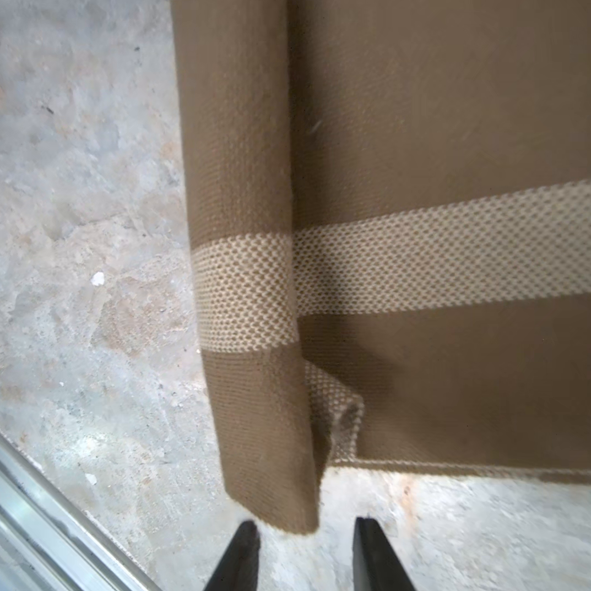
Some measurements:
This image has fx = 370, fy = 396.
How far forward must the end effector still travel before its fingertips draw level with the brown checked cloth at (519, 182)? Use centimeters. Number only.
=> 5.5
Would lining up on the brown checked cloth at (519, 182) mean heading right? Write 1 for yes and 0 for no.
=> 1
